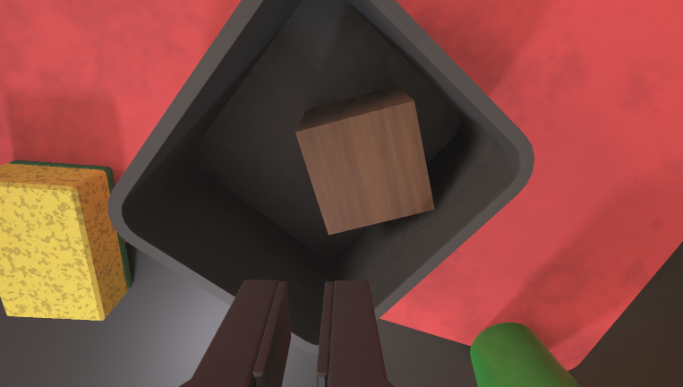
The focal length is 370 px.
The cube at [365, 159] lies at a distance from the spot at [72, 49] of about 17.9 centimeters.
The picture puts the bin at [258, 165] at a depth of 23.8 centimeters.
Taking depth into account, the bin at [258, 165] and the sponge at [51, 238] are 12.3 centimeters apart.
The depth gap between the cube at [365, 159] and the farther sponge at [51, 238] is 4.0 centimeters.
